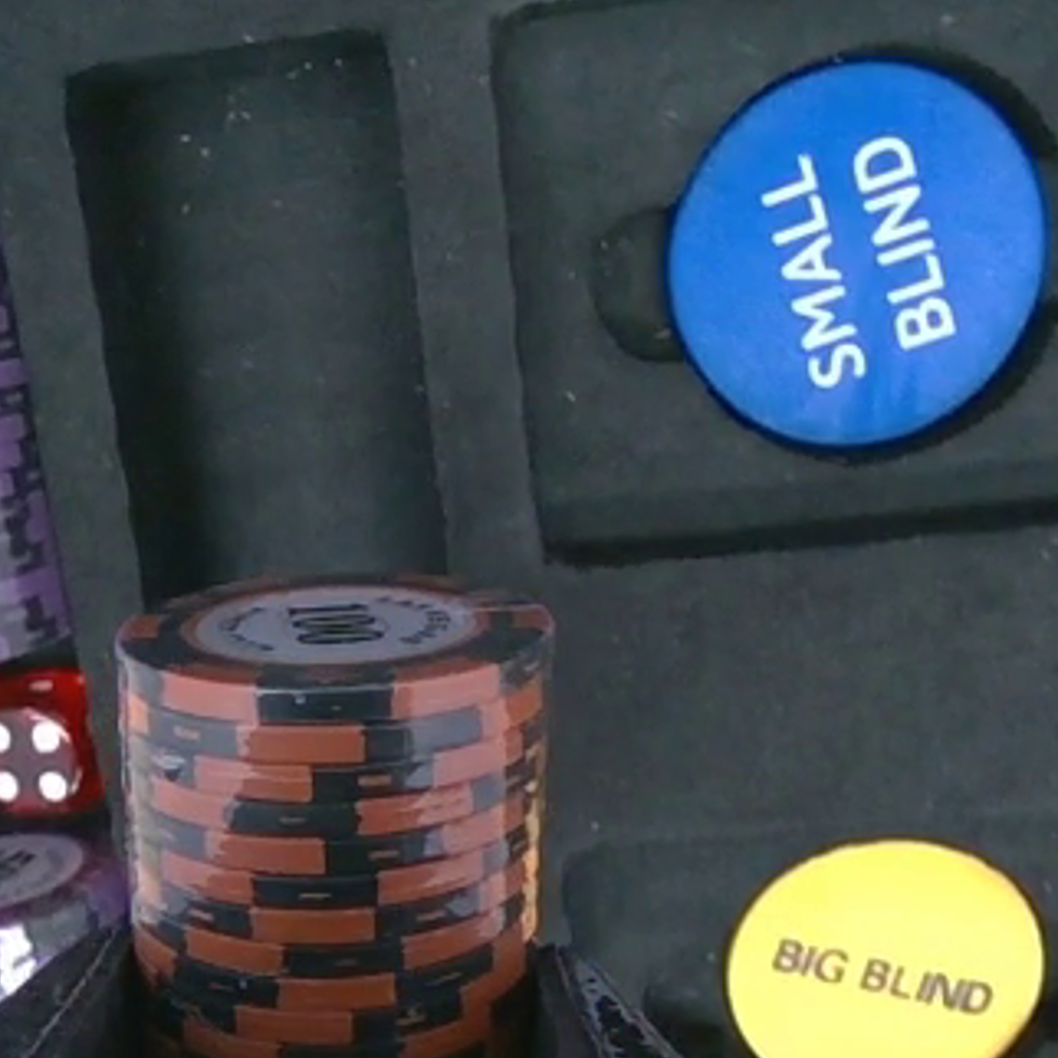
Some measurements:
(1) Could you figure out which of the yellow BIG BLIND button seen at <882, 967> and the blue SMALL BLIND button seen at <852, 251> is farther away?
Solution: Farther: the yellow BIG BLIND button
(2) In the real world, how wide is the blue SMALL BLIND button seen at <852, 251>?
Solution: Close to 4.8 cm.
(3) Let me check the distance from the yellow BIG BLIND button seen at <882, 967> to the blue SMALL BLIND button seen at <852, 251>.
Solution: Around 10.6 cm, point to point.
